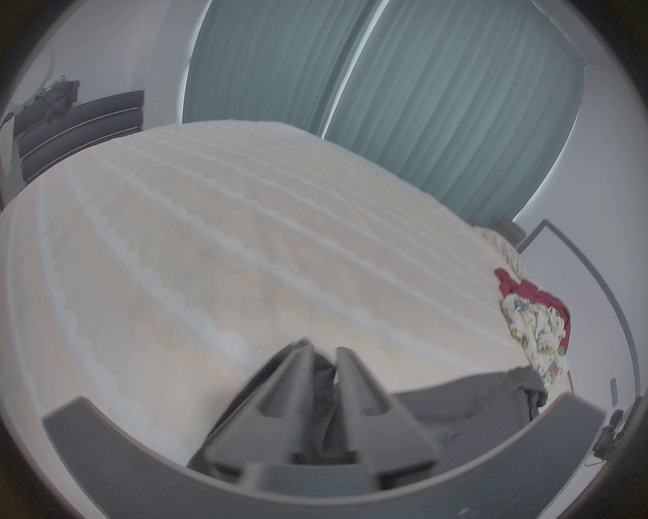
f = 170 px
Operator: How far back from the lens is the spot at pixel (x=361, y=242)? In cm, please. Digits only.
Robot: 25.3
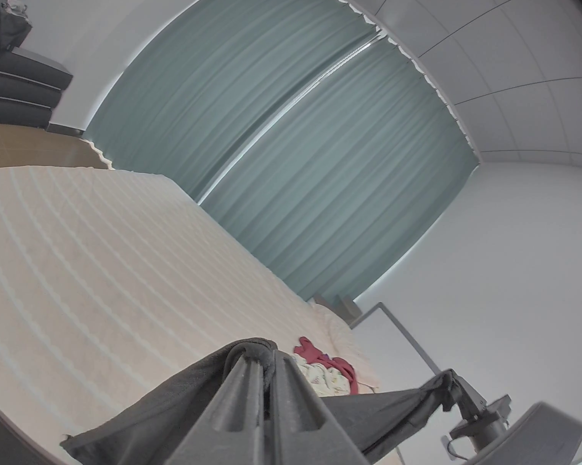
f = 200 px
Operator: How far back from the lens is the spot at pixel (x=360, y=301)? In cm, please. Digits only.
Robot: 192.3
